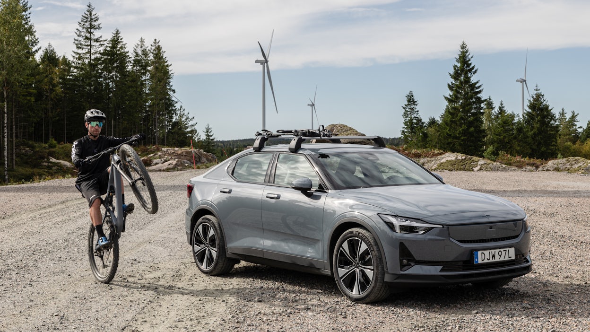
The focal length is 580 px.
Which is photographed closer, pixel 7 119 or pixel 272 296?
pixel 272 296

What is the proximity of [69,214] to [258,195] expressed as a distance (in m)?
9.68

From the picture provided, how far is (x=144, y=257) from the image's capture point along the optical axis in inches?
360

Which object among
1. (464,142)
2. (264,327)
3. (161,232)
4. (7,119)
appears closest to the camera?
(264,327)

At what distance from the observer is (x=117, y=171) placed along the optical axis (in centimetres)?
735

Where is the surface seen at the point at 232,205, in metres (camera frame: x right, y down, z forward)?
(-0.79, 0.50, 7.30)

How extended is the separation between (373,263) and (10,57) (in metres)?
61.5

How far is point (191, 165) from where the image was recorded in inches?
1556

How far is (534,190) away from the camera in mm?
19703

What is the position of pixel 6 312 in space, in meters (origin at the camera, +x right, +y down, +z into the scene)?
(-2.92, 1.49, 5.89)

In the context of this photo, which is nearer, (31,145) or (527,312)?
(527,312)

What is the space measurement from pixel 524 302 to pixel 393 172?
80.1 inches

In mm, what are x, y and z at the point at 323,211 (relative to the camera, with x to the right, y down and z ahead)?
(295, 473, 6090)

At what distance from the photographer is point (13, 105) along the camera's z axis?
6706 centimetres

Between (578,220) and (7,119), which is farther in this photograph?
(7,119)

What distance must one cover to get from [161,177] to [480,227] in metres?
24.5

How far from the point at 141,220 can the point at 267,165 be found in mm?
7481

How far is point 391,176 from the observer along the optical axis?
6711 mm

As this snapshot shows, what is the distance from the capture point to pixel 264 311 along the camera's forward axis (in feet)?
18.4

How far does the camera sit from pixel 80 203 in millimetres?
17328

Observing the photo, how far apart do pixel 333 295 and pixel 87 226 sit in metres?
8.30

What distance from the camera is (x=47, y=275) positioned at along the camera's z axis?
25.8 ft

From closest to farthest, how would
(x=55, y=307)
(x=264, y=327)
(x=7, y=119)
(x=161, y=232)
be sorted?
(x=264, y=327), (x=55, y=307), (x=161, y=232), (x=7, y=119)
